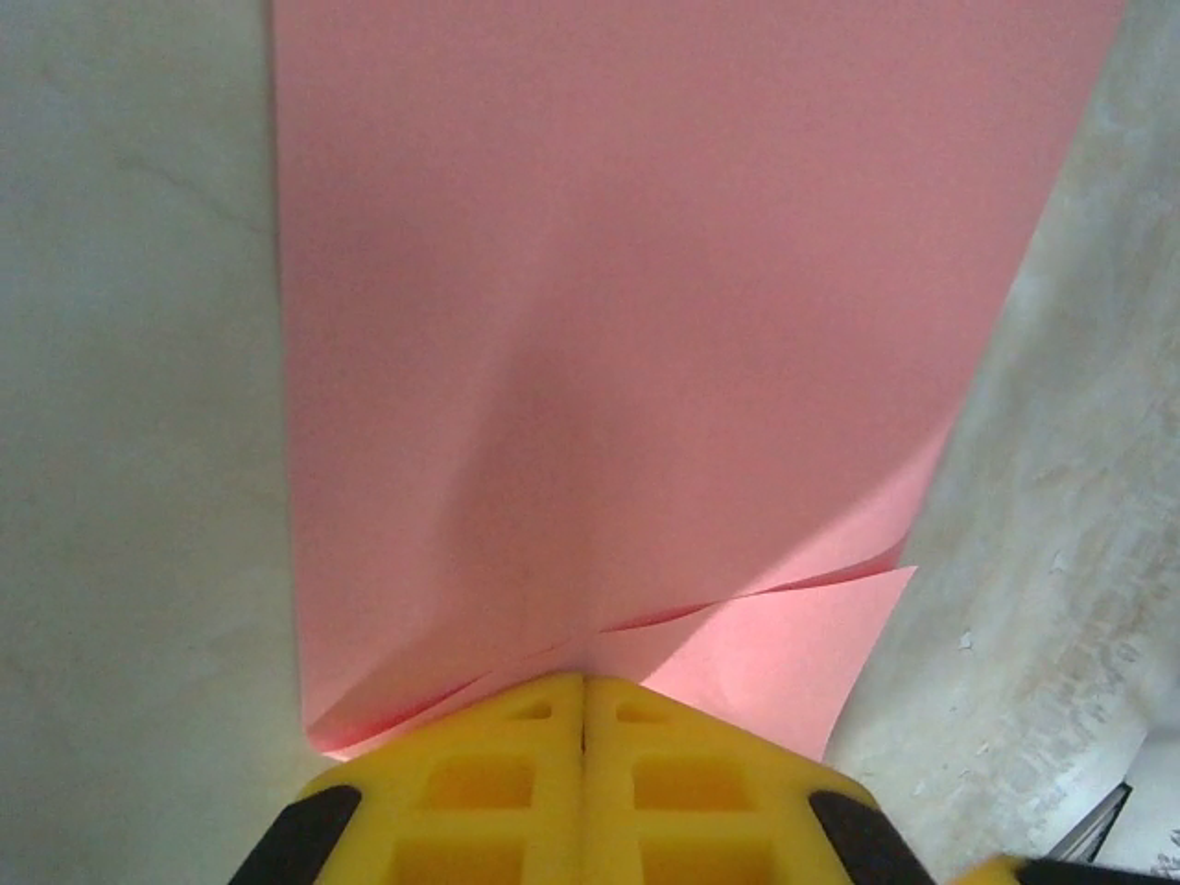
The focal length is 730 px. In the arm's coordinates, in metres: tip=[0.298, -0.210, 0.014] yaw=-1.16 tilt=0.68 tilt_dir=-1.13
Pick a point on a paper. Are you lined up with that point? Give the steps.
Paper: pixel (649, 275)
Going straight down, the gripper lands at: (574, 704)
Gap right in the picture ~ 0.009 m
Gap up in the picture ~ 0.055 m
Picture right, in the arm's axes = (cos(yaw), sin(yaw)) = (cos(-1.16), sin(-1.16)) = (0.399, -0.917)
Picture up, in the arm's axes = (-sin(yaw), cos(yaw)) = (0.917, 0.399)
Move = gap right * picture right + gap up * picture up = 0.009 * (0.399, -0.917) + 0.055 * (0.917, 0.399) = (0.054, 0.014) m
New position = tip + move = (0.298, -0.210) + (0.054, 0.014) = (0.352, -0.196) m
Distance to move = sqrt(0.054**2 + 0.014**2) = 0.056 m
Lined up (within 0.02 m)? 0.056 >= 0.02, so no
